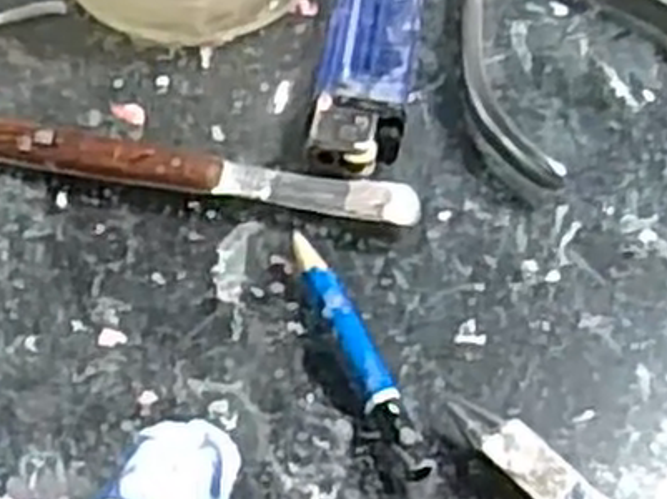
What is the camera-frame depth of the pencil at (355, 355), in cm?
27.5
